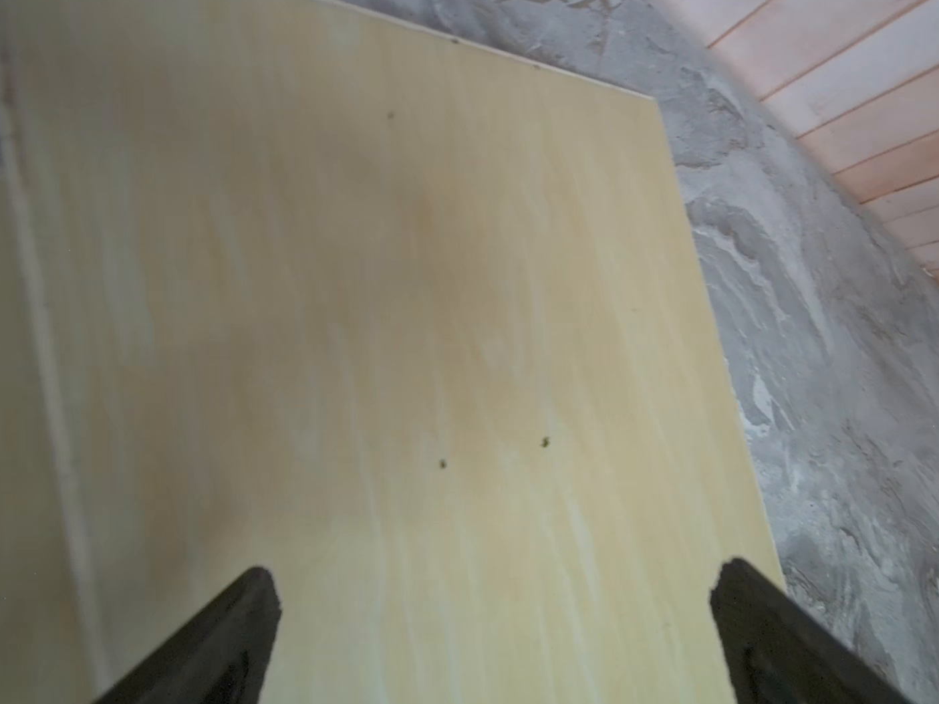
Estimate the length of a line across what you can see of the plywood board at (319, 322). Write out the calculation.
True size ~ 28.2 cm
Opposite edges: (57, 369), (695, 256)
Size in the image = sqrt((695 - 57)**2 + (369 - 256)**2) = 648 px
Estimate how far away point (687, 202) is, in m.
0.303
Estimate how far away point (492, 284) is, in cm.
17.9
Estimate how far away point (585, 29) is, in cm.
27.0
